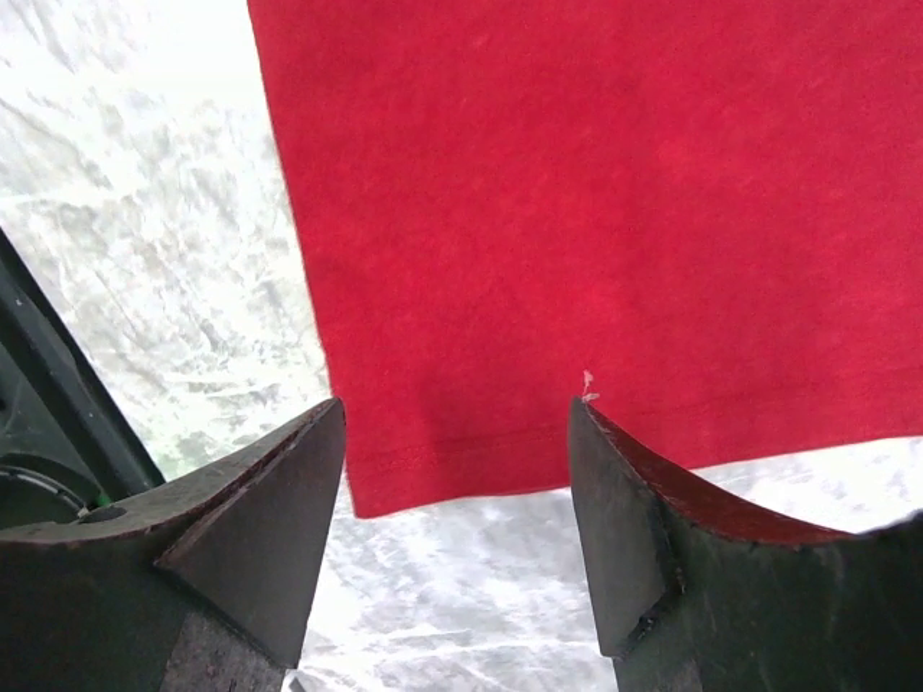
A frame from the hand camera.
* **the red cloth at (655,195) distance from fingertips:** 9.9 centimetres
